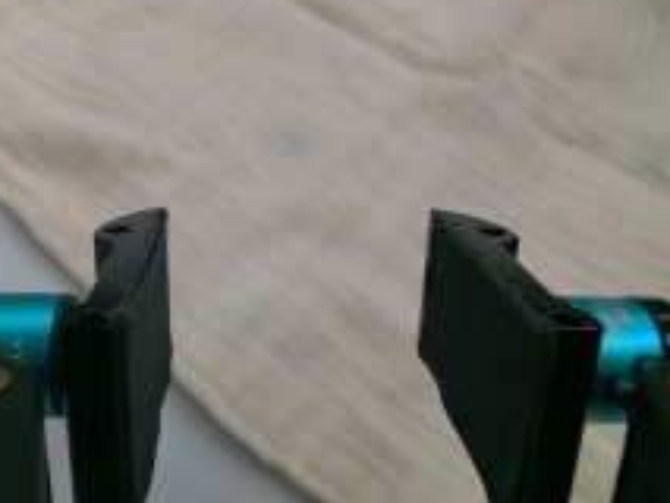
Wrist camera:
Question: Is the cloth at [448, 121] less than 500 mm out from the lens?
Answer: Yes.

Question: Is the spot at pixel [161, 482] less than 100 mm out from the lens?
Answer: No.

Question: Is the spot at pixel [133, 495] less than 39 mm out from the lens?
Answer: No.

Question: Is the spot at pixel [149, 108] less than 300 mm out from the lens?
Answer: Yes.

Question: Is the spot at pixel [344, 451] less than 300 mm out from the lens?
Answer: Yes.

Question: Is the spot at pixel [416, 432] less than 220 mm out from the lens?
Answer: Yes.

